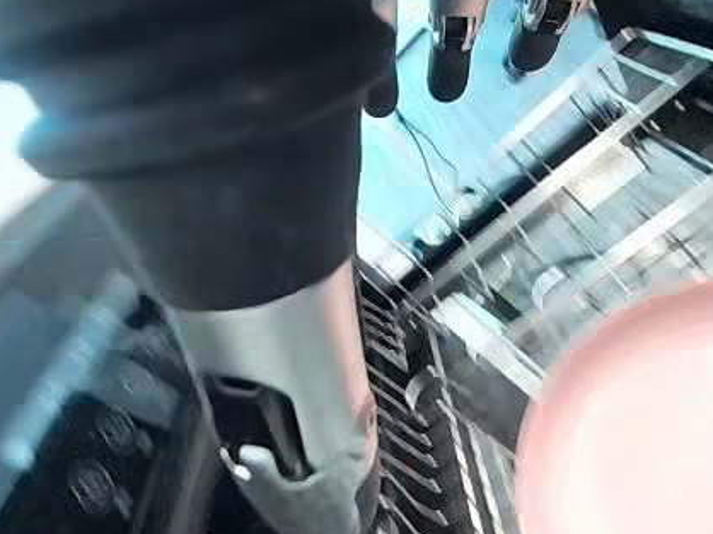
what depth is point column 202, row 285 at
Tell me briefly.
62 millimetres from the camera.
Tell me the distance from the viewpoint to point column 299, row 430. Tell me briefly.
Maybe 75 millimetres.
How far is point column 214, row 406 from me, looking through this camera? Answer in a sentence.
The depth is 76 millimetres.
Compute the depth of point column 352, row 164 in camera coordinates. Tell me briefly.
Approximately 64 millimetres.
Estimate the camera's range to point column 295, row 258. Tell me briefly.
Estimated at 63 millimetres.
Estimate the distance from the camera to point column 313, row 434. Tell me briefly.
Somewhere near 76 millimetres.
